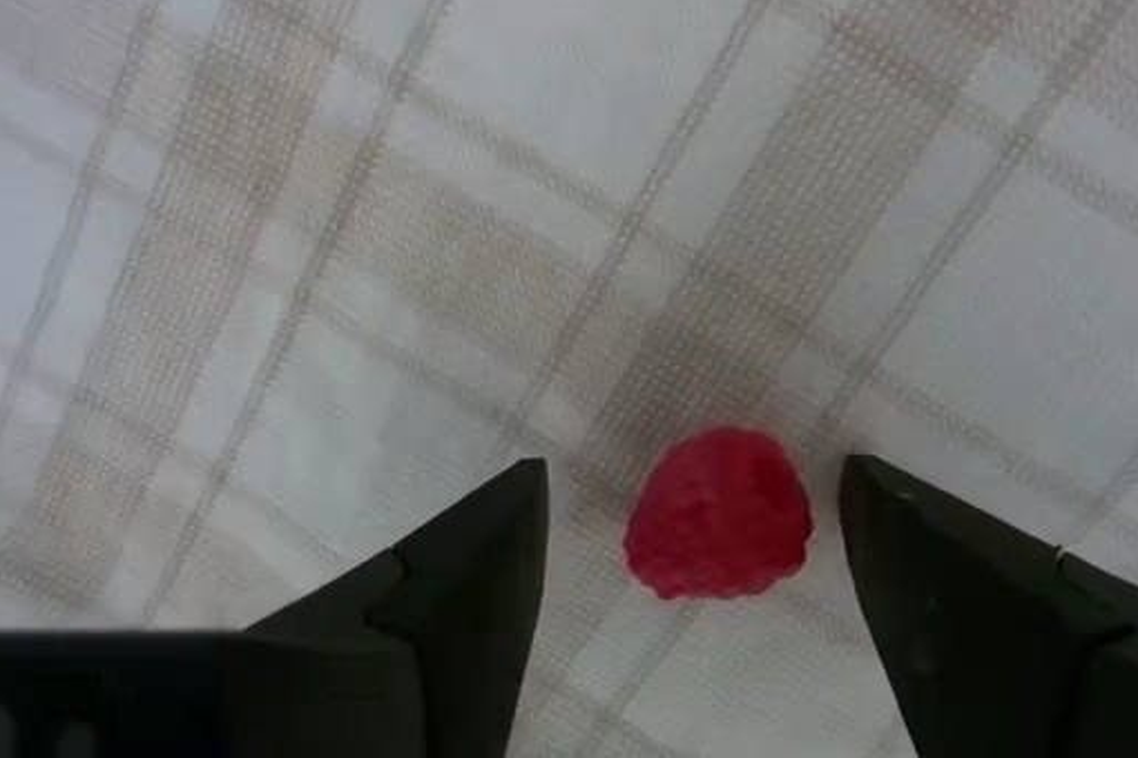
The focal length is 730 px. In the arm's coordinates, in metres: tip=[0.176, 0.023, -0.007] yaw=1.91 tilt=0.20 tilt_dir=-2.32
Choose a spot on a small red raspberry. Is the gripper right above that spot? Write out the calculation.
Small red raspberry: at (719, 511)
Where the gripper would land: (678, 490)
Gap right in the picture ~ 0.006 m
Gap up in the picture ~ 0.002 m
Picture right, in the arm's axes = (cos(yaw), sin(yaw)) = (cos(1.91), sin(1.91)) = (-0.333, 0.943)
Picture up, in the arm's axes = (-sin(yaw), cos(yaw)) = (-0.943, -0.333)
Move = gap right * picture right + gap up * picture up = 0.006 * (-0.333, 0.943) + 0.002 * (-0.943, -0.333) = (-0.004, 0.005) m
New position = tip + move = (0.176, 0.023) + (-0.004, 0.005) = (0.172, 0.028) m
Distance to move = sqrt((-0.004)**2 + 0.005**2) = 0.006 m
Lined up (within 0.02 m)? 0.006 < 0.02, so yes
